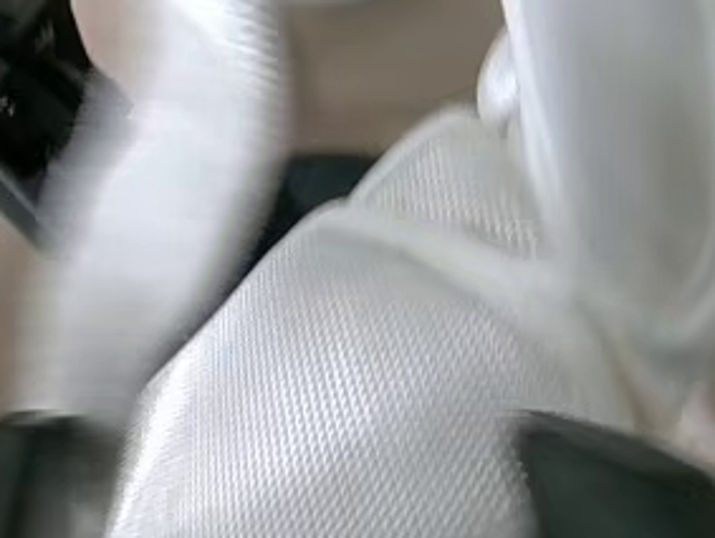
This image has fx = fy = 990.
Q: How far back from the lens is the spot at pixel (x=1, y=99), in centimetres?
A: 20.6 centimetres
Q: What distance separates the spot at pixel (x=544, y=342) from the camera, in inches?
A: 4.4 inches
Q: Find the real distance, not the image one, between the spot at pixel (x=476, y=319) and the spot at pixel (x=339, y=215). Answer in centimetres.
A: 3.6 centimetres
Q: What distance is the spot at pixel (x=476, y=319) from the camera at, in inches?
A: 4.6 inches
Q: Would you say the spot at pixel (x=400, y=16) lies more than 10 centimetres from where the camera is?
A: yes
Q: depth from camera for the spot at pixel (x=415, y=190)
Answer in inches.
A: 5.7 inches
